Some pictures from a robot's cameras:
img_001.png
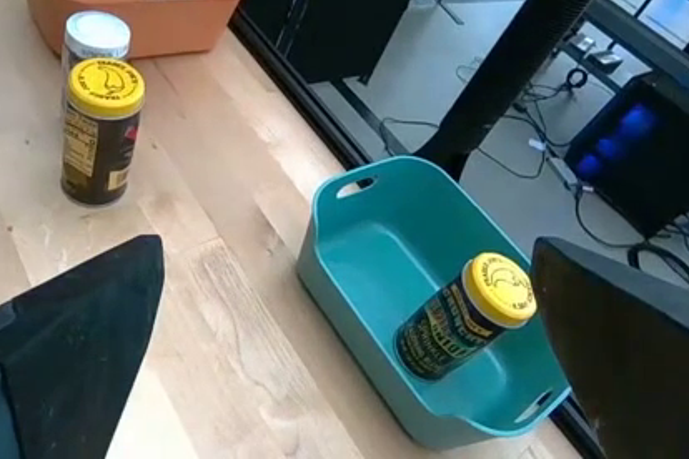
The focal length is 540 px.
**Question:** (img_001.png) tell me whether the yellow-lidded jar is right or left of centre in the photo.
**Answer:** right

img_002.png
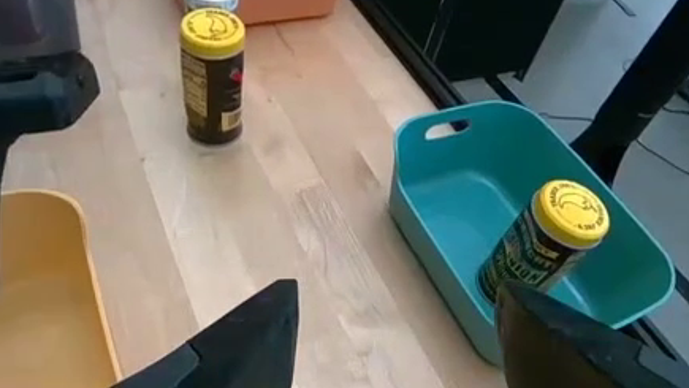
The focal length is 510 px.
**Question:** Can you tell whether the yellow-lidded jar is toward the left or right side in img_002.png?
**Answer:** left

